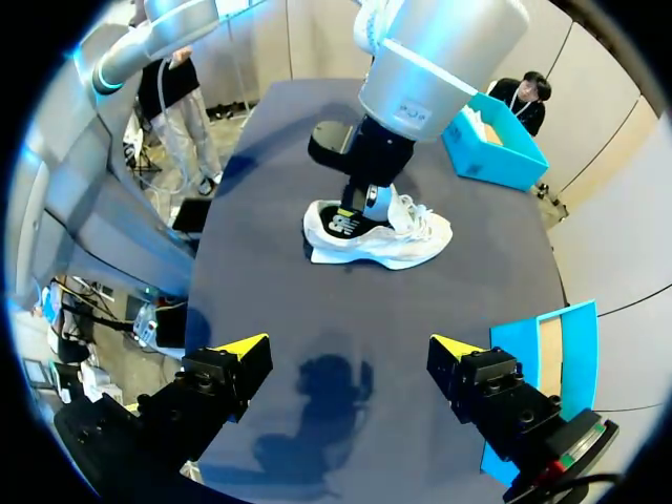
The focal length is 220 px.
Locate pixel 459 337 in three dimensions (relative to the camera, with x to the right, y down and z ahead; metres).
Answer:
(0.218, 0.159, 0.385)

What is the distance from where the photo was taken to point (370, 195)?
0.264m

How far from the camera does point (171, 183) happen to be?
1416 mm

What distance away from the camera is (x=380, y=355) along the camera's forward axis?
1.209 ft

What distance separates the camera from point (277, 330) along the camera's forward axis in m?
0.374

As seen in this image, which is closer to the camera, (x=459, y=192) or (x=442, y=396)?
(x=442, y=396)

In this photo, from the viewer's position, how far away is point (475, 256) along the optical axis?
0.450m

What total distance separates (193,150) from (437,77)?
5.041ft

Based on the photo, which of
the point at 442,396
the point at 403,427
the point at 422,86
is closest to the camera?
the point at 422,86

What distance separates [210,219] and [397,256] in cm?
43.1

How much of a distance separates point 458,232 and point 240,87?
230.4cm

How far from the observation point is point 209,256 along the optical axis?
16.35 inches

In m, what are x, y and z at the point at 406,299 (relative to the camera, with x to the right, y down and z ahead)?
(0.108, 0.079, 0.408)

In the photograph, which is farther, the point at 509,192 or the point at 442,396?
the point at 509,192

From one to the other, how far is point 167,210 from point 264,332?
1717 millimetres

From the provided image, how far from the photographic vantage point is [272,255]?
0.425 meters

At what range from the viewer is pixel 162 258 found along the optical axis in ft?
1.822

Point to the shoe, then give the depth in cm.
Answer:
[391, 237], 35.3 cm
